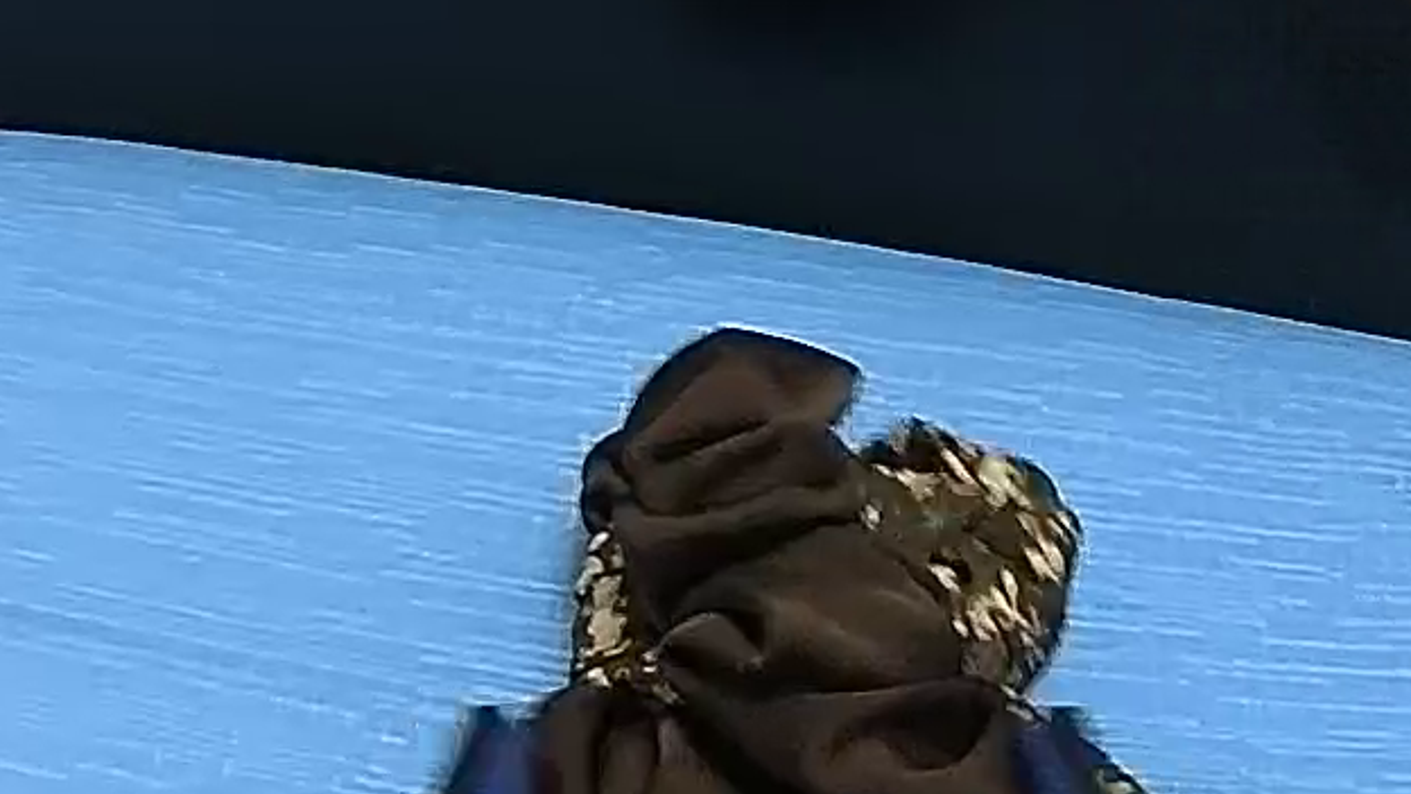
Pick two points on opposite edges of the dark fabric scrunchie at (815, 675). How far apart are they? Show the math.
Real size ≈ 4.2 cm
Edges: (570, 641), (1030, 711)
Size in the image = √((1030 − 570)² + (711 − 641)²) = 465 px
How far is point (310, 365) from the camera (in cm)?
16.8
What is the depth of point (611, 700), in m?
0.12
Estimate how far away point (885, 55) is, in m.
0.19
